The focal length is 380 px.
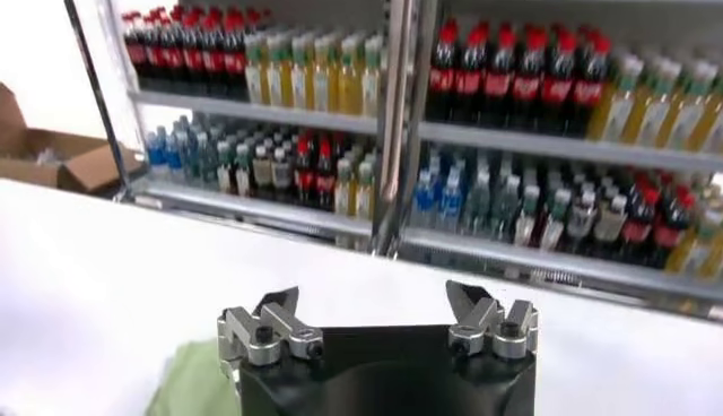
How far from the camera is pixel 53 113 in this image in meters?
2.272

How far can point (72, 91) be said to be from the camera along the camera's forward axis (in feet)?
6.996

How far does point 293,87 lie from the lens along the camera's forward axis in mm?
1085

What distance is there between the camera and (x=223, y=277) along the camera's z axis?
1.201 feet

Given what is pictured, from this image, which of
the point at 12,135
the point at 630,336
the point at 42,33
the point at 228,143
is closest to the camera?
the point at 630,336

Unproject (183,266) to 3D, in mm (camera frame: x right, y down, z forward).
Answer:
(-185, 54, 377)

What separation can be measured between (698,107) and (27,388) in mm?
1202

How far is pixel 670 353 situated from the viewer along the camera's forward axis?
30.6cm

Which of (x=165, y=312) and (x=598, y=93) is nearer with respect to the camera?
(x=165, y=312)

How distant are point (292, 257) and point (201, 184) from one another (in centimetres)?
109.3

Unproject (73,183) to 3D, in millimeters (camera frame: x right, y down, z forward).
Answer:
(-1417, -139, 1801)

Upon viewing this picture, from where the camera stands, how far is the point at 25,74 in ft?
7.162

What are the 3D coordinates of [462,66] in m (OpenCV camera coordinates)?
(0.245, -0.370, 0.946)

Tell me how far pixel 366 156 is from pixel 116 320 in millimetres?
944

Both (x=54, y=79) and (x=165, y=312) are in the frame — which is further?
(x=54, y=79)

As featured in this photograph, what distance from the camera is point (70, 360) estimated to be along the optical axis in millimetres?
283

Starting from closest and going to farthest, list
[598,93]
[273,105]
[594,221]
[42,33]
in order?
[598,93] < [594,221] < [273,105] < [42,33]

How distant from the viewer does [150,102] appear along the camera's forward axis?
4.090 feet

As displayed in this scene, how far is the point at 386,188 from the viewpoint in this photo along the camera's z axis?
3.435 feet

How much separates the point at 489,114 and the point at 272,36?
0.660 meters

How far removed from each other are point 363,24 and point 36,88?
217.8cm

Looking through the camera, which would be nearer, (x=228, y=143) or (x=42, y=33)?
(x=228, y=143)

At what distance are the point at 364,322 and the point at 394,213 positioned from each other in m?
0.797
